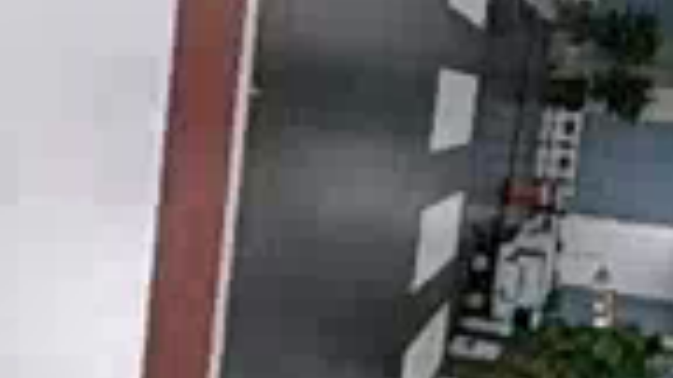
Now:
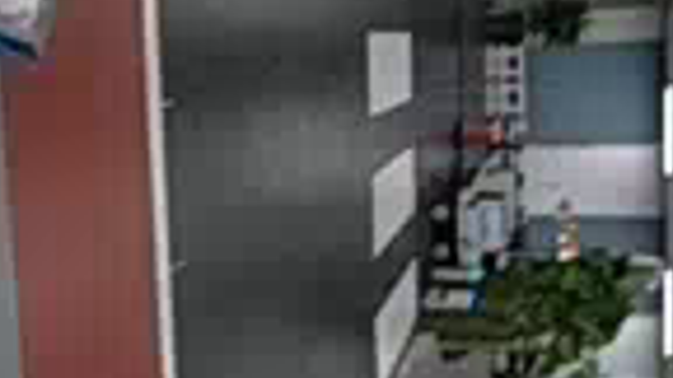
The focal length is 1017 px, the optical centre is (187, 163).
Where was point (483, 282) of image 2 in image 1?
[513, 337]
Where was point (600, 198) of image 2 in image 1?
[637, 276]
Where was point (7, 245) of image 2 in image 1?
hidden
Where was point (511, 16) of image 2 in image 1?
[575, 81]
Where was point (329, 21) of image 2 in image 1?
[407, 50]
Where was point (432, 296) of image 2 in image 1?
[459, 343]
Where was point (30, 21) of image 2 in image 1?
out of view
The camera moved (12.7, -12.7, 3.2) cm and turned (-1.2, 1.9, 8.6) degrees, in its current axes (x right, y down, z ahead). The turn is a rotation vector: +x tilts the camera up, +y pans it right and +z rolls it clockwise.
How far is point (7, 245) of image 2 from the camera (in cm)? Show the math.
Match in image 1: hidden, so can't triangulate
Depth by eye ≈ 229.5 cm
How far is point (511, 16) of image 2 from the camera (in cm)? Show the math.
Match in image 1: (575, 81)
Lens distortion: small
With the camera's turn undone = (575, 81) rotated by (1.2, -1.9, -8.6) degrees = (520, 7)
Disparity in x = 520 - 511 = 9 px, too small to triangulate
Depth by eye ≈ 1422.0 cm
